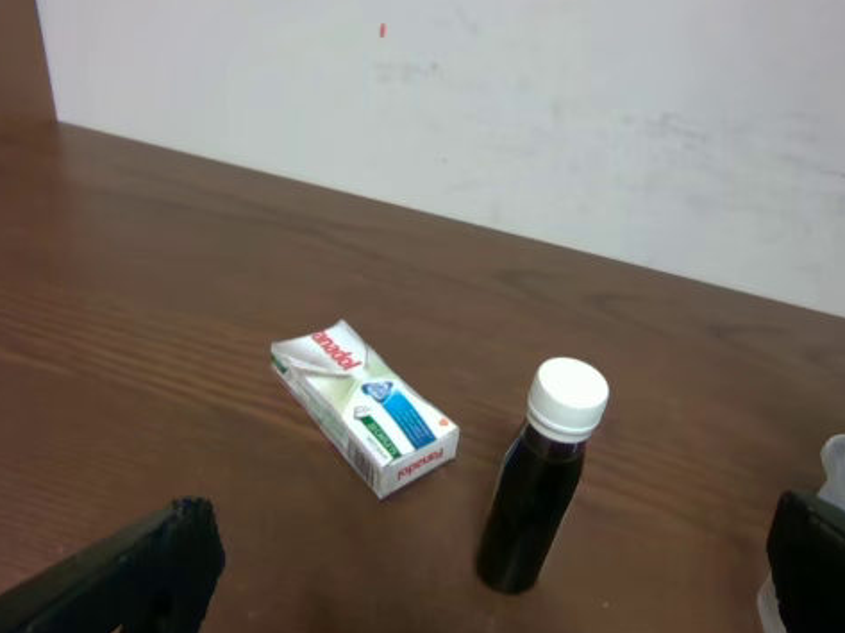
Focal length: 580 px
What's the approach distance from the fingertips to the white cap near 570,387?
118 mm
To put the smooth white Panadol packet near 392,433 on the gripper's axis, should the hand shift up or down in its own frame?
down
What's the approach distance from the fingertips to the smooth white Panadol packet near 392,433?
168 mm
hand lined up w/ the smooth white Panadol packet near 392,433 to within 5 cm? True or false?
false
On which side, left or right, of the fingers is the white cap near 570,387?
right
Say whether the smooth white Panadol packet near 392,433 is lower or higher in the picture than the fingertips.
higher
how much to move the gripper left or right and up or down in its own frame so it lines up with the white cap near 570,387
35 mm to the right / 49 mm down
